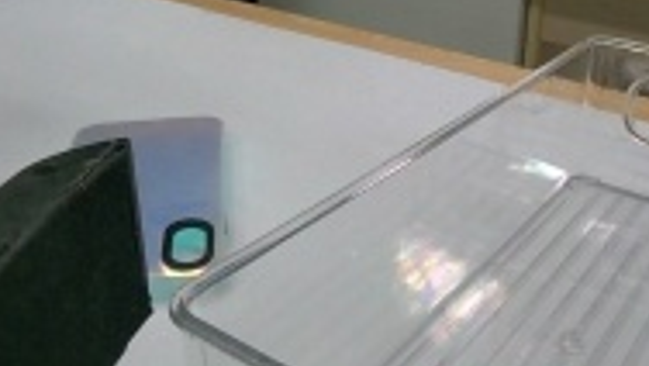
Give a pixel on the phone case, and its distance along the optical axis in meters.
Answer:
(174,177), 0.349 meters

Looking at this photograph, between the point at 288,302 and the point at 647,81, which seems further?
the point at 647,81

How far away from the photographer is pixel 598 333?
25.7 cm

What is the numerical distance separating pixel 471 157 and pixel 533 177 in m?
0.07

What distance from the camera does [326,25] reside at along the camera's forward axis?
67.3 cm

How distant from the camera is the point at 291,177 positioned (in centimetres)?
36.7

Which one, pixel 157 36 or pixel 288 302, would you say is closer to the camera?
pixel 288 302

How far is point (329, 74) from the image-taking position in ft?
1.63

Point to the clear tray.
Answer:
(519, 277)

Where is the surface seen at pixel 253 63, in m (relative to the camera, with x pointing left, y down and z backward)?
(0.046, -0.082, -0.514)

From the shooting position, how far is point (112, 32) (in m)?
0.57

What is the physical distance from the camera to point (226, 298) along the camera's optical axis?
6.79 inches

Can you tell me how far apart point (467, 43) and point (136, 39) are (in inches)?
47.35

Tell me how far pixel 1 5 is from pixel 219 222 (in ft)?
1.40

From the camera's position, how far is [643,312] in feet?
0.87

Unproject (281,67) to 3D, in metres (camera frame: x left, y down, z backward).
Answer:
(0.028, -0.079, -0.509)

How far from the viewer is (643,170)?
33.0cm

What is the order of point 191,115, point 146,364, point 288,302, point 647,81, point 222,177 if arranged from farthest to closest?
point 191,115
point 222,177
point 647,81
point 146,364
point 288,302

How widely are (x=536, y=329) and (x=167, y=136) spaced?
8.59 inches
